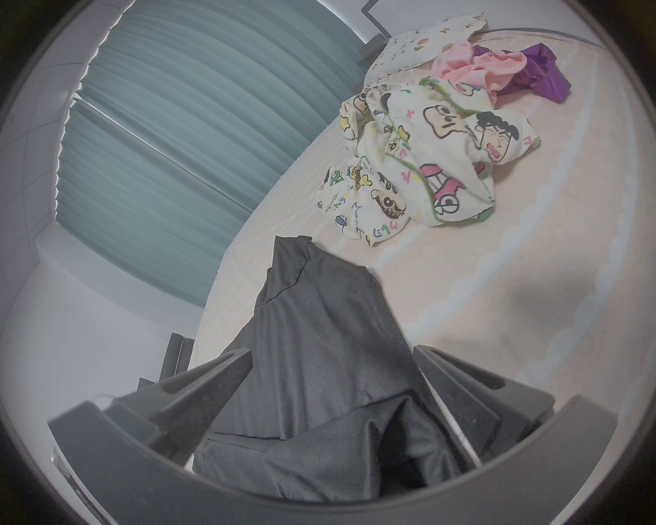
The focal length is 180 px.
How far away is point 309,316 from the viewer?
0.688ft

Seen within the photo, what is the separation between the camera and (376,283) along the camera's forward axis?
0.529 feet

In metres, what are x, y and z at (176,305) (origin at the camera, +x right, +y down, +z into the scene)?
(-2.003, 0.556, 1.863)

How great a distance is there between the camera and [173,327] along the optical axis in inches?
65.92

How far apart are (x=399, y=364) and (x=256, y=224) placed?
841 millimetres

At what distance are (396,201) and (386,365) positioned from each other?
15.3 cm

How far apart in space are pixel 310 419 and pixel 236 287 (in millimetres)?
502

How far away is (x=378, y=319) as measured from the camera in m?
0.143

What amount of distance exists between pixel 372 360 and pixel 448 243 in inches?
4.67

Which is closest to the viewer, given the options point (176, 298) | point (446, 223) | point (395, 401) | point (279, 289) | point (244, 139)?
point (395, 401)

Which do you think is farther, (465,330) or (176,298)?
(176,298)

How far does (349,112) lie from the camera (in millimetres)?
186

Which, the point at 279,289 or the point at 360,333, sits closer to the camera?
the point at 360,333

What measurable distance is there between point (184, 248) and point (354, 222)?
2.039m

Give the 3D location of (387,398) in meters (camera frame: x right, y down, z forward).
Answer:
(0.044, 0.099, 0.106)

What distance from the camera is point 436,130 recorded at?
9.3 centimetres

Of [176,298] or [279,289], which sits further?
[176,298]

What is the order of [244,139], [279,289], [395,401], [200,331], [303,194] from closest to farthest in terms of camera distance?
[395,401], [279,289], [303,194], [200,331], [244,139]

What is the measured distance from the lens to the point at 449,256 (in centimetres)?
13.1

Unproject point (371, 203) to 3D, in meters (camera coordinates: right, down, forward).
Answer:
(0.049, -0.067, 0.189)

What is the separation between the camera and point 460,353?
94 millimetres

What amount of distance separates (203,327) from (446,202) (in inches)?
40.45

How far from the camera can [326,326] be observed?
184 millimetres
